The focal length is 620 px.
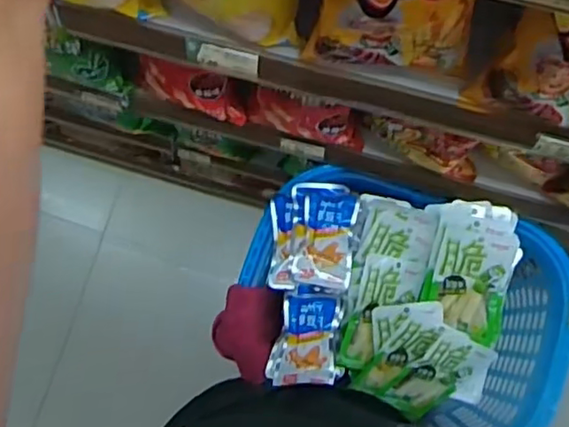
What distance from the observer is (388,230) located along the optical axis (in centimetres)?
77.5

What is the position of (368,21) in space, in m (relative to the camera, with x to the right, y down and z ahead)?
(0.062, -0.142, 0.457)

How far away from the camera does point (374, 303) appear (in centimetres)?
77.4

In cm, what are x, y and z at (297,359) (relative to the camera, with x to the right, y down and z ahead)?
(1.6, 17.9, 76.1)

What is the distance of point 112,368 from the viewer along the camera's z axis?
61.69 inches

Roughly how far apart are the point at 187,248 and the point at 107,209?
0.799ft

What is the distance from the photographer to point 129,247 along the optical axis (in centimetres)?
155.9

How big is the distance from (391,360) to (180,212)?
955 millimetres

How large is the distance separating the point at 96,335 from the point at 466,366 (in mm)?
1040

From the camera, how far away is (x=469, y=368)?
76.9 centimetres

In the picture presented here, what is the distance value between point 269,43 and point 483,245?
1.172ft

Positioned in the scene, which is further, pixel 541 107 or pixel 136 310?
pixel 136 310

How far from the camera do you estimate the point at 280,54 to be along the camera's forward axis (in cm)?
55.1

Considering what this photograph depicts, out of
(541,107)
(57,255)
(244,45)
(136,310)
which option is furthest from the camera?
(136,310)

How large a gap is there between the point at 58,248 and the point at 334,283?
87.6 cm

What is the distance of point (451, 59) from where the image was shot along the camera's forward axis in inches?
19.81

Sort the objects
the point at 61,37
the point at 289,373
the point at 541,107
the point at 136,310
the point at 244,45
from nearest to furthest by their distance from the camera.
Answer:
the point at 541,107, the point at 244,45, the point at 61,37, the point at 289,373, the point at 136,310

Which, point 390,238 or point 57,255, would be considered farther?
point 57,255

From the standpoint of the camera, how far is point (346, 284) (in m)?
0.78

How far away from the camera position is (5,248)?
8.17 inches

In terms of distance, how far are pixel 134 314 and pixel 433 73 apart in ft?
4.05

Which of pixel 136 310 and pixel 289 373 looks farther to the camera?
pixel 136 310

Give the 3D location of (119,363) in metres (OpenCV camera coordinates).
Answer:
(-0.420, 0.383, 1.575)
